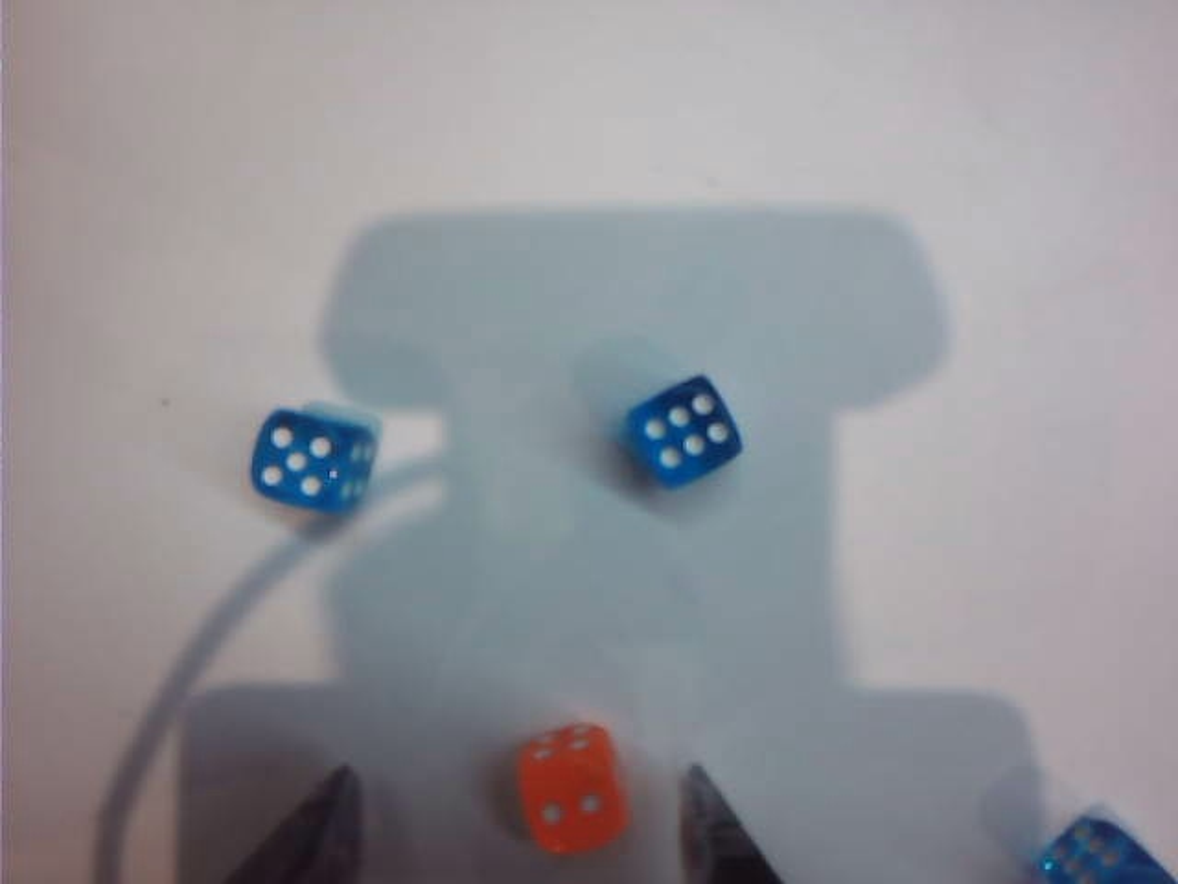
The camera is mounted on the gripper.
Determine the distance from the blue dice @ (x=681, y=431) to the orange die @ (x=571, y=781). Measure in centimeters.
5 centimeters
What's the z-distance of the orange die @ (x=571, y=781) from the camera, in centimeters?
10 centimeters
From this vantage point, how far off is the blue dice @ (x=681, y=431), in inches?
4 inches
